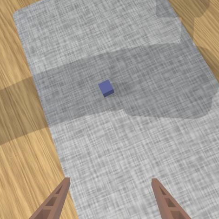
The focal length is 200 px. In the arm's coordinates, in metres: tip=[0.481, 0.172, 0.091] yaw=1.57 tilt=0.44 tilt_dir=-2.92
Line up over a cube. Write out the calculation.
Cube: at (106, 88)
Where the gripper would land: (121, 169)
Gap right in the picture ≈ -0.024 m
Gap up in the picture ≈ 0.137 m
Picture right, in the arm's axes = (cos(yaw), sin(yaw)) = (cos(1.57), sin(1.57)) = (0.001, 1.000)
Picture up, in the arm's axes = (-sin(yaw), cos(yaw)) = (-1.000, 0.001)
Move = gap right × picture right + gap up × picture up = -0.024 × (0.001, 1.000) + 0.137 × (-1.000, 0.001) = (-0.137, -0.024) m
Goal = tip + move = (0.481, 0.172) + (-0.137, -0.024) = (0.344, 0.148) m
Distance to move = √((-0.137)² + (-0.024)²) = 0.139 m
Lined up before moving (within 0.02 m)? 0.139 ≥ 0.02, so no
